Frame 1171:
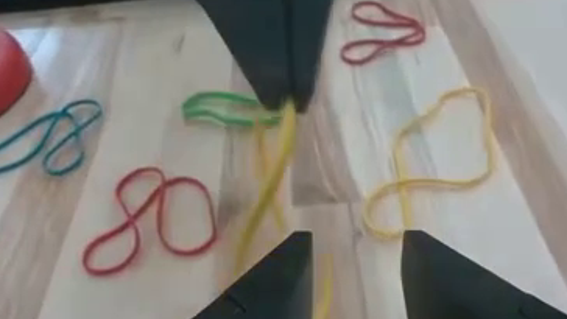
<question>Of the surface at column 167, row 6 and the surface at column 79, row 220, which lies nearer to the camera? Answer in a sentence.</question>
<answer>The surface at column 79, row 220 is closer to the camera.</answer>
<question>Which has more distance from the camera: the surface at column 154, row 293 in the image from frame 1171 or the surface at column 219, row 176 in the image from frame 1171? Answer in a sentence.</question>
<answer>The surface at column 219, row 176 in the image from frame 1171 is further.</answer>
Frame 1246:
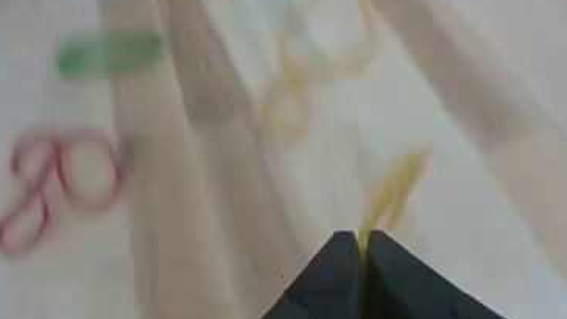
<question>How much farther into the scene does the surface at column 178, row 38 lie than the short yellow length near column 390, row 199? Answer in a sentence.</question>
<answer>The surface at column 178, row 38 is 10.5cm farther back.</answer>
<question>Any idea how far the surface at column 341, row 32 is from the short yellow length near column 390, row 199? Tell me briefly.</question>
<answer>About 12.4cm, straight-line.</answer>
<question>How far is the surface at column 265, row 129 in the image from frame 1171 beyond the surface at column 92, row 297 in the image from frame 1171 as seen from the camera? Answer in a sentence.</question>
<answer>I'd say 8.2cm.</answer>
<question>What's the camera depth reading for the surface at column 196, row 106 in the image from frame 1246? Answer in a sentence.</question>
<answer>The depth is 30.3cm.</answer>
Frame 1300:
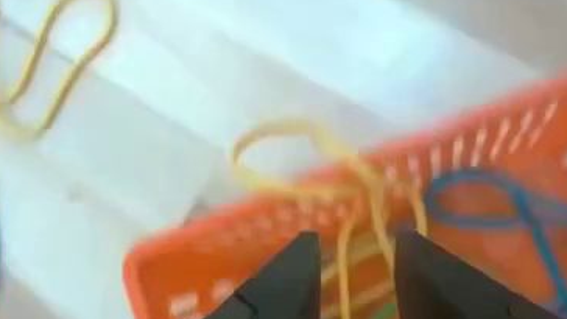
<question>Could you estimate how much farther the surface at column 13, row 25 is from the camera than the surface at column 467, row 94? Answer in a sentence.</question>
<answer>It's 5.5cm farther away.</answer>
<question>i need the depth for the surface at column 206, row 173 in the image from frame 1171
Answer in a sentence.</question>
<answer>I'd say 32.1cm.</answer>
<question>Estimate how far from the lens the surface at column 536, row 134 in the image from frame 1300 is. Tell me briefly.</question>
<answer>Close to 16.5cm.</answer>
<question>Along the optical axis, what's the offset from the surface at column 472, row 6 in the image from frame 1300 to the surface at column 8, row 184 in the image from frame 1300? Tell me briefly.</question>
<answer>4.2cm farther.</answer>
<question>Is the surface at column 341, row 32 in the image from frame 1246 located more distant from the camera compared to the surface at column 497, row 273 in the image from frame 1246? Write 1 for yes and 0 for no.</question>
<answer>1</answer>
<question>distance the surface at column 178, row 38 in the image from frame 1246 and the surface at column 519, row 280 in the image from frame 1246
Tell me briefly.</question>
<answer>Just about 25.5cm.</answer>
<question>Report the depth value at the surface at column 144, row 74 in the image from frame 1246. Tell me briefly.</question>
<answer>About 33.0cm.</answer>
